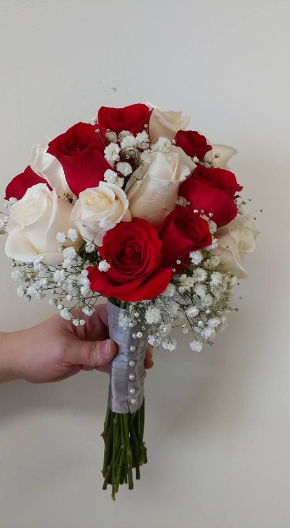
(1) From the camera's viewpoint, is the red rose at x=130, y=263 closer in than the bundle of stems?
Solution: yep
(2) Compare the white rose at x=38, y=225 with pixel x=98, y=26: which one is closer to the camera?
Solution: the white rose at x=38, y=225
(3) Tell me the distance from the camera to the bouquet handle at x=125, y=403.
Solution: 73 centimetres
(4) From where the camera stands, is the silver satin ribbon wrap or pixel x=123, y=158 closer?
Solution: pixel x=123, y=158
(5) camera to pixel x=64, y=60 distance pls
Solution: 82 centimetres
